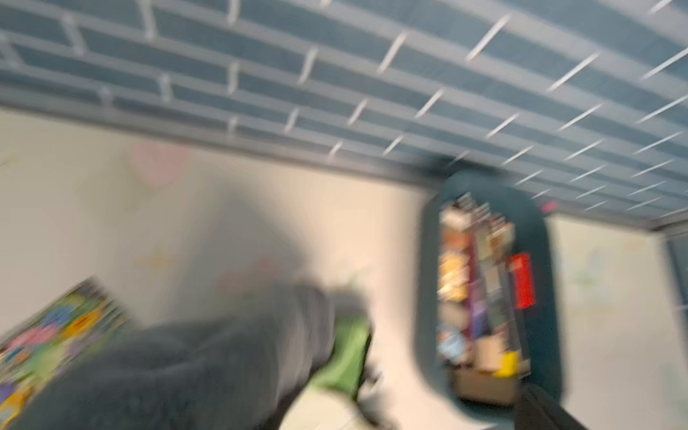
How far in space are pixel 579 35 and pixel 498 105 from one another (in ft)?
0.284

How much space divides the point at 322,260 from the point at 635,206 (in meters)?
0.529

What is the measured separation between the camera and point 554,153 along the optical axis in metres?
0.383

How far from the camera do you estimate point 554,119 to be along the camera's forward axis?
32.2 cm

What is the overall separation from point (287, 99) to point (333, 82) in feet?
0.164

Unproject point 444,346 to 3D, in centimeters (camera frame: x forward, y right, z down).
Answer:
(37.5, 11.6, 14.2)

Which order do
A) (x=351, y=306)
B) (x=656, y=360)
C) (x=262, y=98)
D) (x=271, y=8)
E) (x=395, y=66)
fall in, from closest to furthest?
(x=271, y=8), (x=395, y=66), (x=262, y=98), (x=351, y=306), (x=656, y=360)

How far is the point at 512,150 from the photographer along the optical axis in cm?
38.0

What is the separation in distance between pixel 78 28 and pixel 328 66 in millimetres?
187

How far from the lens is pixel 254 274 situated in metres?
0.344

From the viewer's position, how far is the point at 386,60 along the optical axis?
0.832 ft

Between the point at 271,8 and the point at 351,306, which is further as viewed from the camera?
the point at 351,306

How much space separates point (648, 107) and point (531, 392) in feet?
1.141

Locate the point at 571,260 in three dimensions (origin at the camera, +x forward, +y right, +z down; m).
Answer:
(0.515, 0.372, 0.069)

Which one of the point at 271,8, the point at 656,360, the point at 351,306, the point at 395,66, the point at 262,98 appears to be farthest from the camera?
the point at 656,360

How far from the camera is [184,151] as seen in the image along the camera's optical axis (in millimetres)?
356

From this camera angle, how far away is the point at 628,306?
53.4cm

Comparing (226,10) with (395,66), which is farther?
(395,66)

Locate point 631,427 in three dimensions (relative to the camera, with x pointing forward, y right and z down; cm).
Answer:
(46.6, 42.3, 29.1)

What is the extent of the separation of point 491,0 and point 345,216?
0.255m

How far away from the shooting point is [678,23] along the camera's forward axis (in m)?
0.211

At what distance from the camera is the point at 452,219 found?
434 mm

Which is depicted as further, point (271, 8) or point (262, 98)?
point (262, 98)
